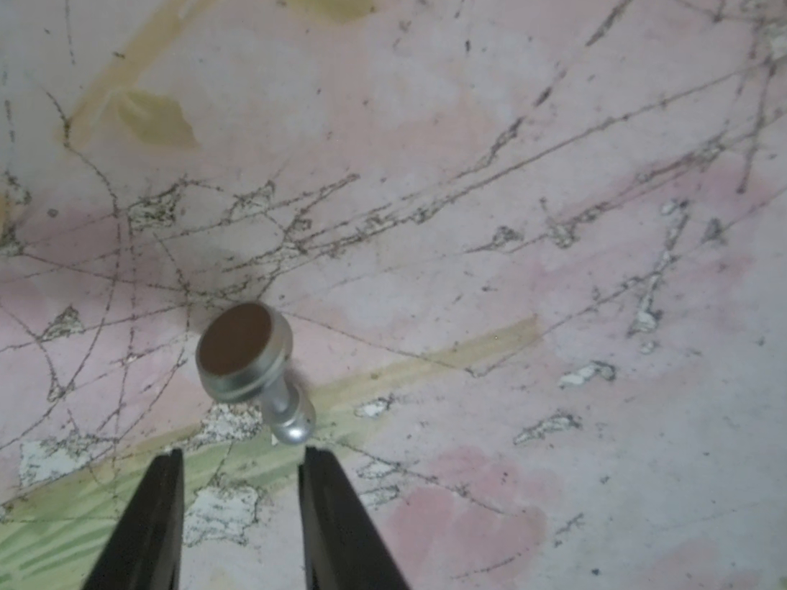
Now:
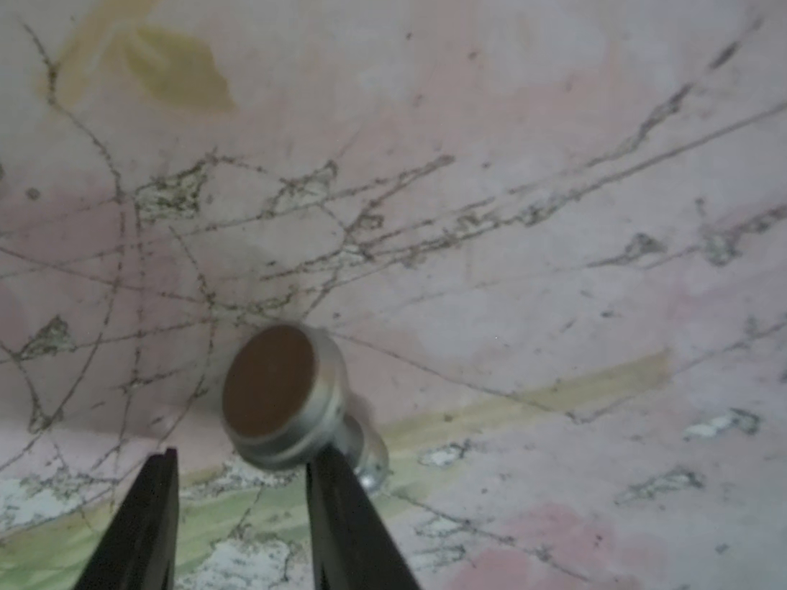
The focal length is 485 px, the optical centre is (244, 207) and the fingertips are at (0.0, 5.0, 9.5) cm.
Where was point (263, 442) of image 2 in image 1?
[222, 381]
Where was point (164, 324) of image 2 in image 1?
[151, 309]
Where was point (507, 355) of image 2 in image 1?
[414, 323]
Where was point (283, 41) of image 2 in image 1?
[230, 97]
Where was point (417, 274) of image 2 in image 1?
[340, 262]
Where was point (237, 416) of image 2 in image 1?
[206, 370]
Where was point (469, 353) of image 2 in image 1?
[385, 323]
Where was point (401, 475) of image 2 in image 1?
[341, 426]
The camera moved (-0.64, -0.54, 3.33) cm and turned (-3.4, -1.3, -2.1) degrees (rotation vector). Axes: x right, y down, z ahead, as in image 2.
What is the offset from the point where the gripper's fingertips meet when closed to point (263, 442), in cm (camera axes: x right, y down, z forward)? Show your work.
Match in image 1: (222, 381)
Lens distortion: small
With the camera's turn undone = (222, 381) rotated by (3.4, 1.3, 2.1) degrees = (228, 348)
Shift in y = 348 - 442 = -94 px
Pixels from centre = 348 - 207 = 141 px
Depth = (focal length * move down - pixels from centre * move ahead) / shift = (485 * (-0.54) - 141 * 3.33) / (-94) = (-261.9 - 469.53) / (-94) = -731.43 / (-94) = 7.8 cm
Right of the camera: about 0.3 cm
Down from the camera: about 3.5 cm
From the fingertips = (right, down, depth) - fingertips = (0.3, 3.5, 7.8) - (0.0, 5.0, 9.5) = (0.3, -1.5, -1.7) cm
If I closed now, would that point be between the fingertips? no
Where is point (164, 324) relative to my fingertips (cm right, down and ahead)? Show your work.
Match in image 1: (151, 309)
Lens distortion: small
With the camera's turn undone = (151, 309) rotated by (3.4, 1.3, 2.1) degrees = (160, 276)
Shift in y = 276 - 324 = -48 px
Pixels from centre = 276 - 207 = 69 px
Depth = (focal length * move down - pixels from centre * move ahead) / shift = (485 * (-0.54) - 69 * 3.33) / (-48) = (-261.9 - 229.77) / (-48) = -491.67 / (-48) = 10.2 cm
Right of the camera: about -1.7 cm
Down from the camera: about 2.3 cm
From the fingertips = (right, down, depth) - fingertips = (-1.7, 2.3, 10.2) - (0.0, 5.0, 9.5) = (-1.7, -2.7, 0.7) cm
If I closed now, would that point be between the fingertips? no
